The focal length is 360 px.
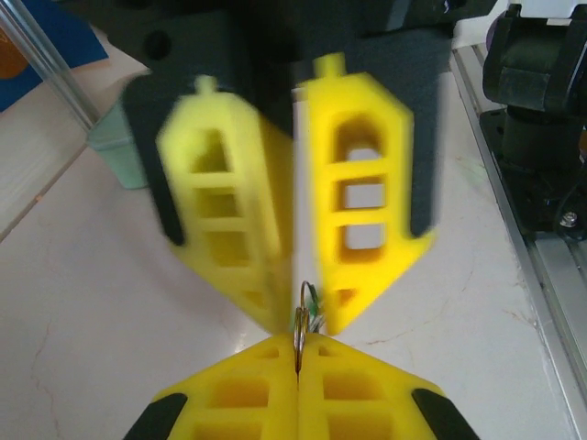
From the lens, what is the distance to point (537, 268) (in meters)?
0.291

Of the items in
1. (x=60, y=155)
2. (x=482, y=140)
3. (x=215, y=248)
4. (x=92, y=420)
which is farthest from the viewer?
(x=60, y=155)

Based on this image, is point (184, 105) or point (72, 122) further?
point (72, 122)

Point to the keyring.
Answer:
(300, 316)

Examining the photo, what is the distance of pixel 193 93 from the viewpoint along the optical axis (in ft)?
0.241

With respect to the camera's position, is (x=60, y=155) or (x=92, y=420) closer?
(x=92, y=420)

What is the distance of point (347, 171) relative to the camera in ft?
0.242

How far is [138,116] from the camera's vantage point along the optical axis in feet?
0.254

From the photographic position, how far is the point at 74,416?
1.036ft

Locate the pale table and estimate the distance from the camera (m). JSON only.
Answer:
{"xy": [111, 303], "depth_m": 0.401}

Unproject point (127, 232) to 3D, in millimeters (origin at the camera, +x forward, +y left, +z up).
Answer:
(488, 225, -17)

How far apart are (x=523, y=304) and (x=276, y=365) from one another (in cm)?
27.0

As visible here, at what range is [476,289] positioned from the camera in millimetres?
292

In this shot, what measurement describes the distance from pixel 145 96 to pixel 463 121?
456 mm

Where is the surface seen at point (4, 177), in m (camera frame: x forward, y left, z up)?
(0.622, 0.505, 0.073)

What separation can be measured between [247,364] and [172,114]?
5.5 centimetres

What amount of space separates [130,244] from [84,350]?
0.474 feet

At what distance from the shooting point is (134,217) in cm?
50.8

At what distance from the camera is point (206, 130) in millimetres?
76
